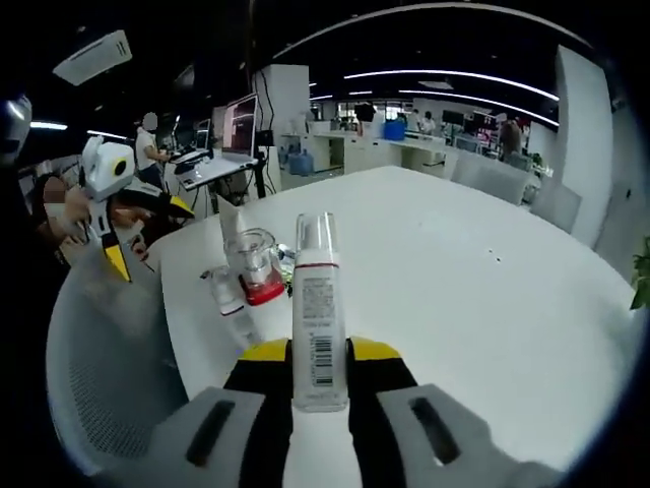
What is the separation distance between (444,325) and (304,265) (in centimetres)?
25.1

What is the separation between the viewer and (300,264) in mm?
125

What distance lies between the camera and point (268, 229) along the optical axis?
523 millimetres

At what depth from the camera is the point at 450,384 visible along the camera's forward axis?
179 millimetres

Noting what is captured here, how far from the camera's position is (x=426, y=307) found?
11.40 inches

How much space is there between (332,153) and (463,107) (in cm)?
371.7

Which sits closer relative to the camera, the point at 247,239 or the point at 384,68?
the point at 247,239

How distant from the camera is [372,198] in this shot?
2.187ft

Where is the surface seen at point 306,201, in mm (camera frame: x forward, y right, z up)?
(664, -54, 131)

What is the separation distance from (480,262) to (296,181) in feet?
10.558

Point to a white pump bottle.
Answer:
(317,305)

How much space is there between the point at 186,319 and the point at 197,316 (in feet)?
0.073

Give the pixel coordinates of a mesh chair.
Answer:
(112, 366)

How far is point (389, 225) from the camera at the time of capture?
51.2 cm

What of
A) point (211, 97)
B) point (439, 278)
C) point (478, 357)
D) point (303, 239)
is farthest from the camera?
point (211, 97)

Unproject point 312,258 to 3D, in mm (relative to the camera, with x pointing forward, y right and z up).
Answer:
(126, -6, -9)

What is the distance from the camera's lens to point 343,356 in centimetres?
9.6

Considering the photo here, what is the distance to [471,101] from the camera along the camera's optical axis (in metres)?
3.486

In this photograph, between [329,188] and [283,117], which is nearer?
[329,188]
